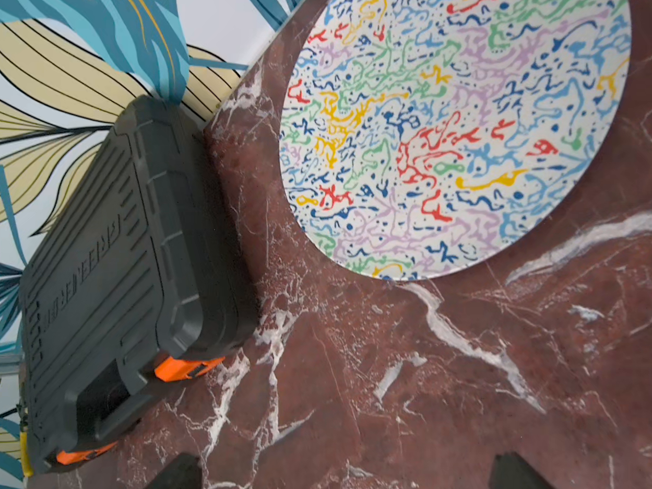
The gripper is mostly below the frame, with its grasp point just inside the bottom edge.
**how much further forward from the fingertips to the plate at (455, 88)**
Close to 21.9cm.

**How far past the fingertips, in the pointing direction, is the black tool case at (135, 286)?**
About 22.4cm, forward only.

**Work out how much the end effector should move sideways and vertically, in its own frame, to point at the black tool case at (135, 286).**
The gripper should go 19.8cm to the left and 7.3cm down.

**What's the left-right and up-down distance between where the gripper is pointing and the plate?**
Move 7.7cm to the right and 8.3cm up.

